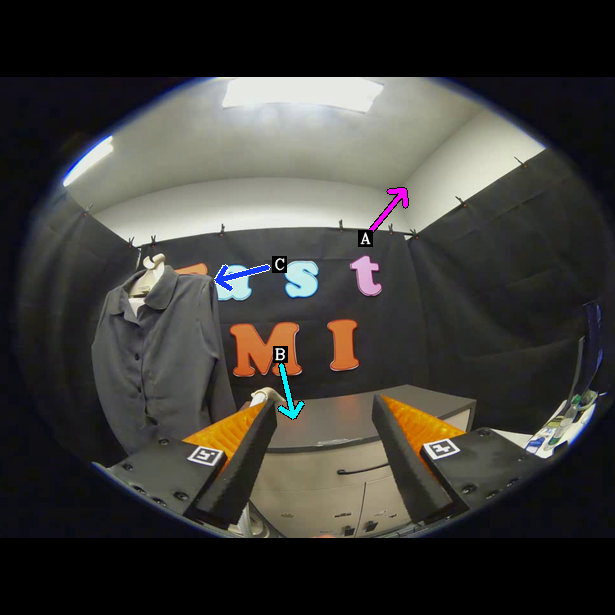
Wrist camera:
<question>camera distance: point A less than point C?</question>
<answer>No.</answer>
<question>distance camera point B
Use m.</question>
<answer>0.46 m.</answer>
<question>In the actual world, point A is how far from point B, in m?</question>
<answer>2.94 m.</answer>
